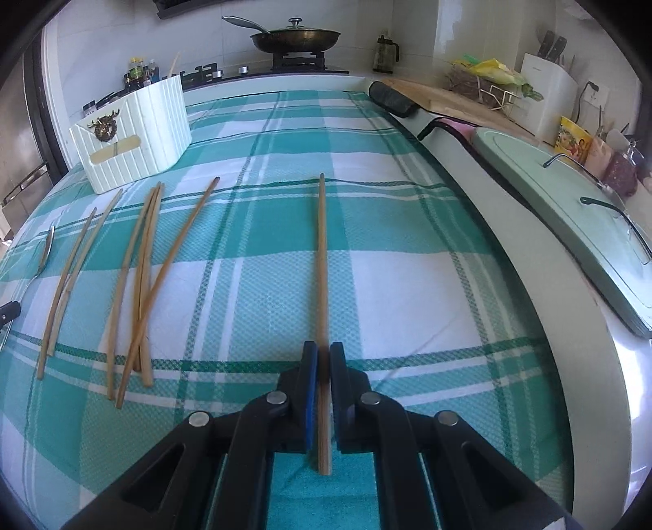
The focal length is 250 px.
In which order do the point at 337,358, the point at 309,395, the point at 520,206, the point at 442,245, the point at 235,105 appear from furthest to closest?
the point at 235,105 > the point at 442,245 > the point at 520,206 > the point at 337,358 > the point at 309,395

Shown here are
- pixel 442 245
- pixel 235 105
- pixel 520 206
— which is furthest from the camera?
pixel 235 105

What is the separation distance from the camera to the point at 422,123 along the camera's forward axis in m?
0.27

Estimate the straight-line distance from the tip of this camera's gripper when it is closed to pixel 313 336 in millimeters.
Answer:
11

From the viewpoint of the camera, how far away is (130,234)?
18.6cm

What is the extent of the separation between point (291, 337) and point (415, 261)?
10.0cm

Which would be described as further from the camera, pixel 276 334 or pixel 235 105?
pixel 235 105

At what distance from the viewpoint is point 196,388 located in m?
0.11

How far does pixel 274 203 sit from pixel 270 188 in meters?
0.03

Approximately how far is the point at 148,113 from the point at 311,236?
260mm

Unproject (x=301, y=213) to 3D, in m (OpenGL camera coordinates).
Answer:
(-0.016, 0.055, -0.198)

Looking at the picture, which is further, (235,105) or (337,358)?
(235,105)

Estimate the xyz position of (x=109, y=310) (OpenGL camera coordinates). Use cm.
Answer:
(-15.9, -2.1, -13.7)

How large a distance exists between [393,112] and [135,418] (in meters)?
0.48

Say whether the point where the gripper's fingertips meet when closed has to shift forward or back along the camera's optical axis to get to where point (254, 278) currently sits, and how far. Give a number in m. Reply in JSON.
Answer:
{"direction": "forward", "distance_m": 0.029}

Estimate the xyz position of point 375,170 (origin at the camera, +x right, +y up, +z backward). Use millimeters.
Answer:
(57, 121, -248)

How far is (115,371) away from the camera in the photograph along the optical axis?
110mm

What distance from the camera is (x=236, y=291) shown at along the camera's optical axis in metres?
0.15

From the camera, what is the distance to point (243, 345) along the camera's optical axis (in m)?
0.13

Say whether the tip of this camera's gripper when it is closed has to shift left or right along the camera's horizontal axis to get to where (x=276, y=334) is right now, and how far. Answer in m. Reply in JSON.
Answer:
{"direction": "left", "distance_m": 0.026}

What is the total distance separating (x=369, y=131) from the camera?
33.0 cm

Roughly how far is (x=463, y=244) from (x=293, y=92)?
606 mm

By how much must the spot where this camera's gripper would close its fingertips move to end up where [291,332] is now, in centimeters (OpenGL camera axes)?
(-1.8, 0.9, -0.7)

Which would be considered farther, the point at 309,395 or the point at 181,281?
the point at 181,281

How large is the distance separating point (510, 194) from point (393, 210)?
102 mm

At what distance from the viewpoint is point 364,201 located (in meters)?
0.21

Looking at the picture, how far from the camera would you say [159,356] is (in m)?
0.12
